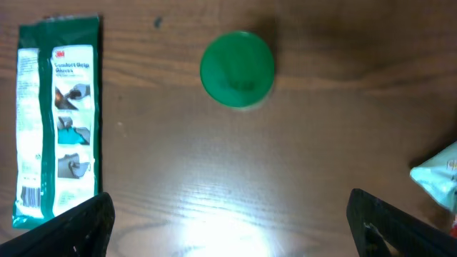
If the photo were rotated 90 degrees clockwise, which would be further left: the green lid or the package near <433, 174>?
the package
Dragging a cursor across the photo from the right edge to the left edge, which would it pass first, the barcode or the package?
the package
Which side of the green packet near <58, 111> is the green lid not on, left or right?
left
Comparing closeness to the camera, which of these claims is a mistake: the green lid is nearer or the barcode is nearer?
the barcode is nearer
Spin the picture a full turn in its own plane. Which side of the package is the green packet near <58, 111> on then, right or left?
left
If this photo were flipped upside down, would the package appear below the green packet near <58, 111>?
no
